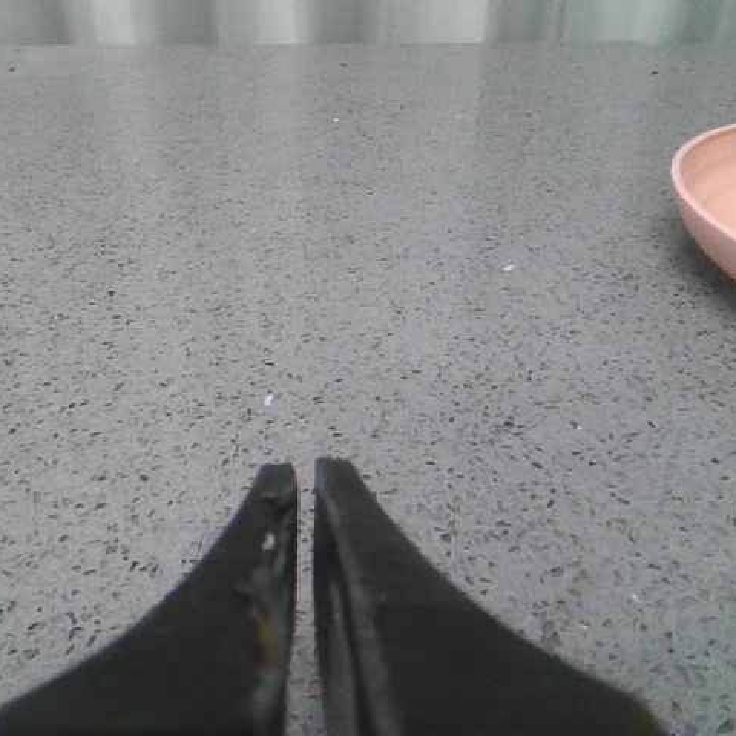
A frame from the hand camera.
The lateral and vertical move bringing the gripper in line with the bowl at (733, 192) is 0.185 meters right and 0.016 meters up.
From the lens, the bowl at (733, 192) is about 0.322 meters away.
